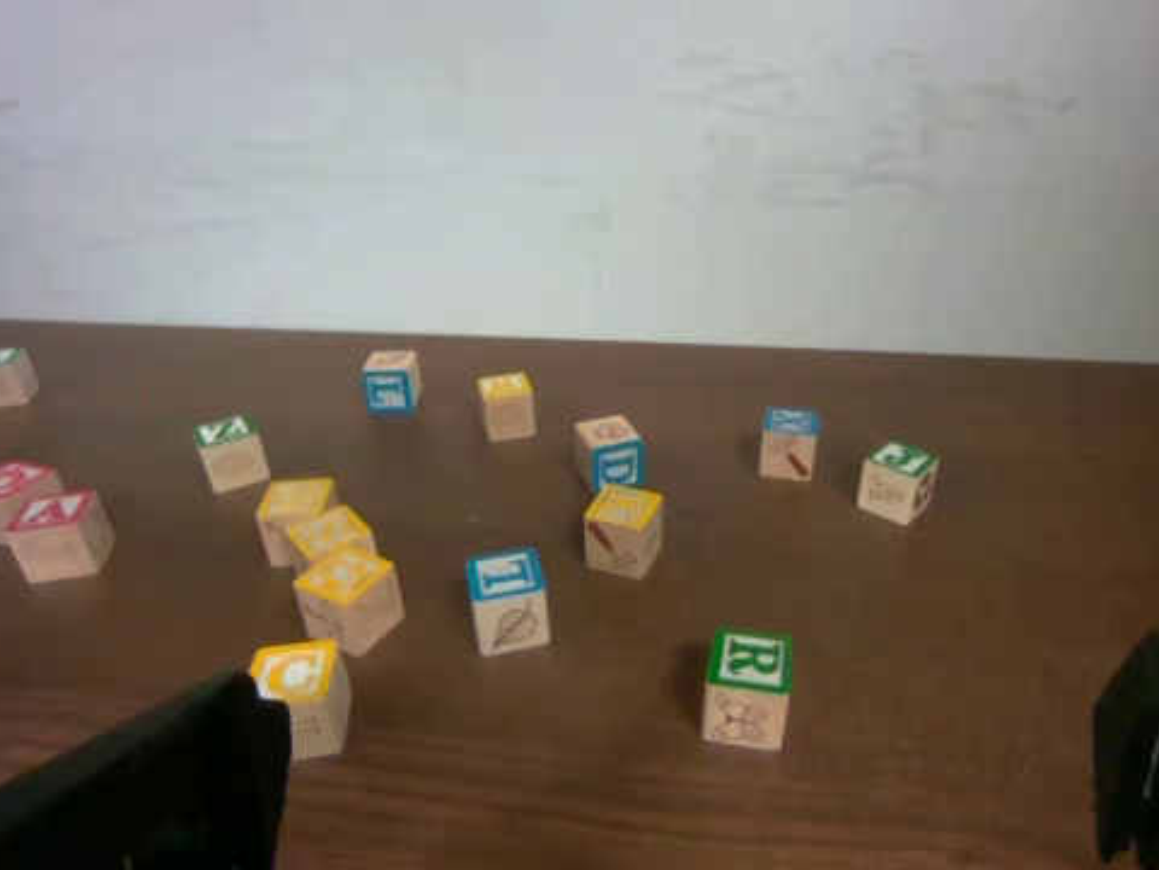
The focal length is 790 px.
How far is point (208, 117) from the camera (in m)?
0.574
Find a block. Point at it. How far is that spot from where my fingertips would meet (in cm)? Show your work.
Where the fingertips would meet: pixel (648, 720), depth ≈ 9.5 cm
Block: pixel (300, 668), depth ≈ 28.7 cm
Ahead = object depth - fingertip depth = 28.7 - 9.5 = 19.2 cm
Right of the fingertips ≈ -12.9 cm
Down from the fingertips ≈ 5.2 cm
Straight-line distance = sqrt(ahead^2 + right^2 + down^2) = sqrt(19.2^2 + (-12.9)^2 + 5.2^2) = 23.7 cm
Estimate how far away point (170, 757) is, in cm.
7.2
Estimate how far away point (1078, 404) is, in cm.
55.7
